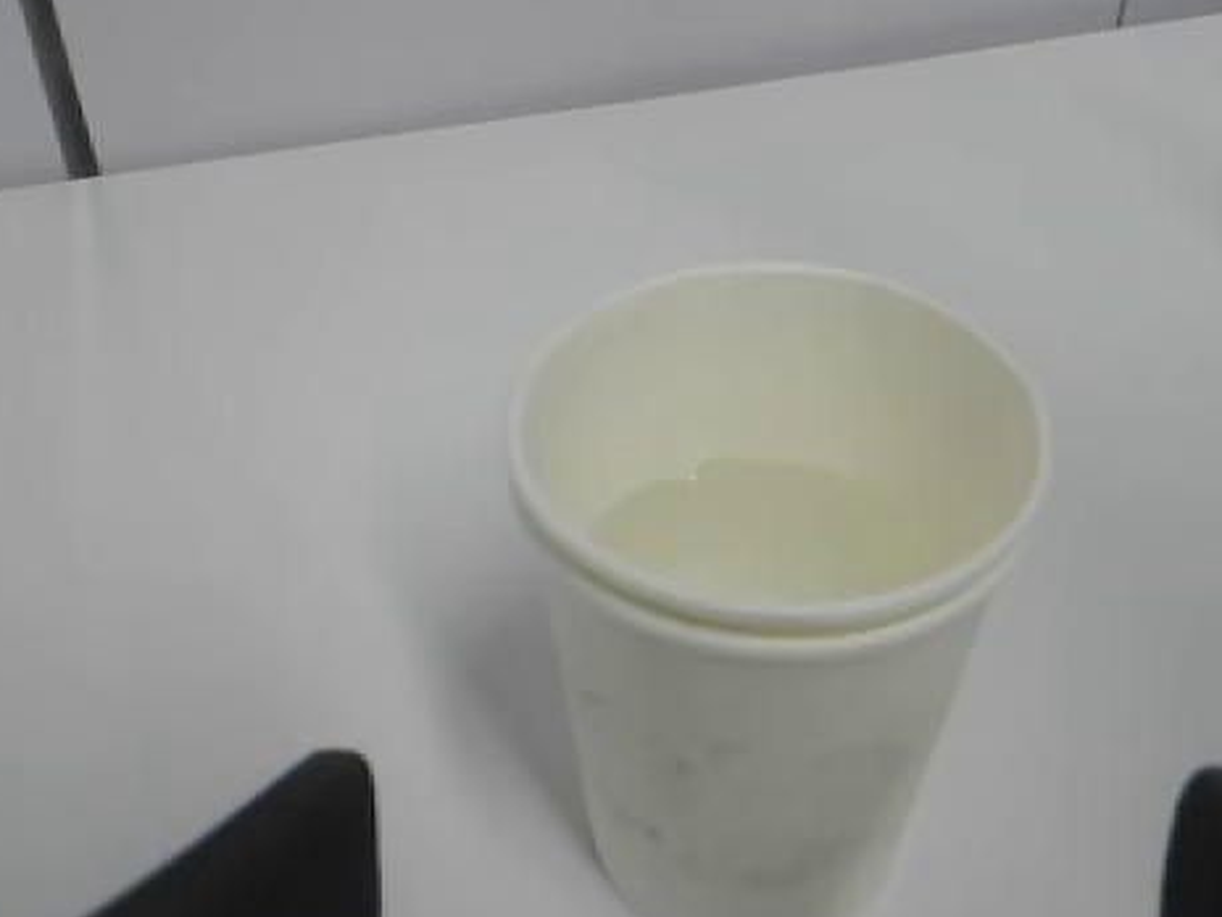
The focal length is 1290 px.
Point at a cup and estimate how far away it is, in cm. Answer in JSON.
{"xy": [757, 673], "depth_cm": 14.8}
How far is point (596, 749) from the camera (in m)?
0.180
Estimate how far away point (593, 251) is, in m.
0.364
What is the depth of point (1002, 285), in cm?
36.4
